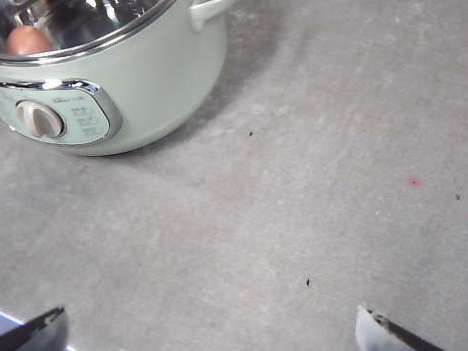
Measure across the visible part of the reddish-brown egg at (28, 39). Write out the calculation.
True size ≈ 3.7 cm
Endpoints: (7, 43), (46, 36)
Size in pixels = √((46 − 7)² + (43 − 36)²) = 40 px
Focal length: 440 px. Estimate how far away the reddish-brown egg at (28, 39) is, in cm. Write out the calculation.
Distance = focal length × true size / size in pixels = 440 × 3.7 / 40 = 40.7 cm
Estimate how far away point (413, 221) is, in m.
0.37
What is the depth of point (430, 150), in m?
0.40
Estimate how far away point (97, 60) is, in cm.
33.2
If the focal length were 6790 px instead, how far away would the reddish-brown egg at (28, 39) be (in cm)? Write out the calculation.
Distance = focal length × true size / size in pixels = 6790 × 3.7 / 40 = 628.1 cm
